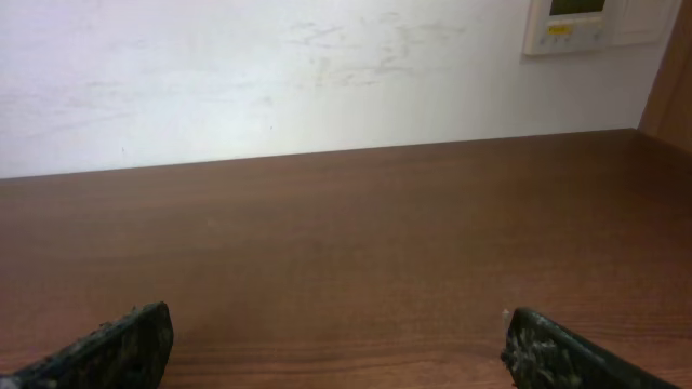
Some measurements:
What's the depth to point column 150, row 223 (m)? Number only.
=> 0.462
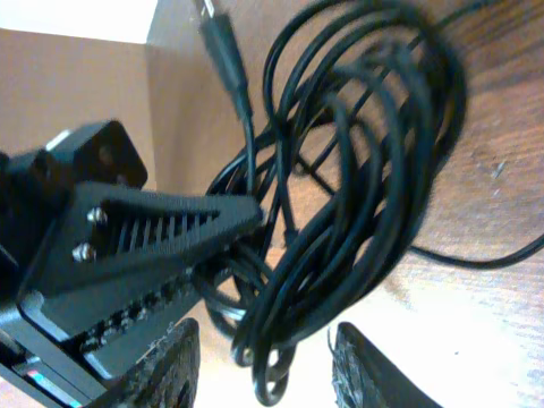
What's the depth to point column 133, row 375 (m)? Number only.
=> 0.063
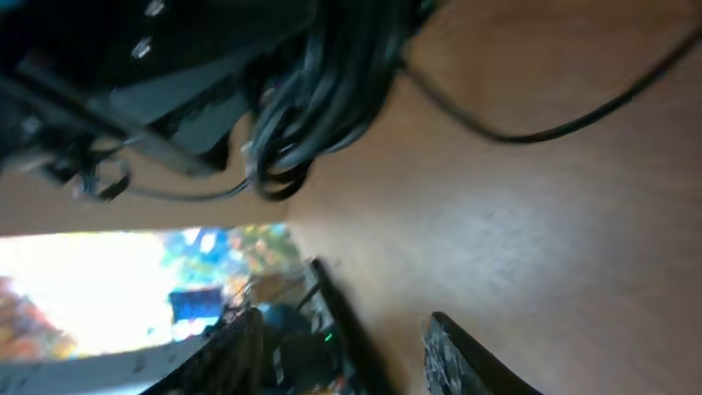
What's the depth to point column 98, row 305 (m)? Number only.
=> 2.442
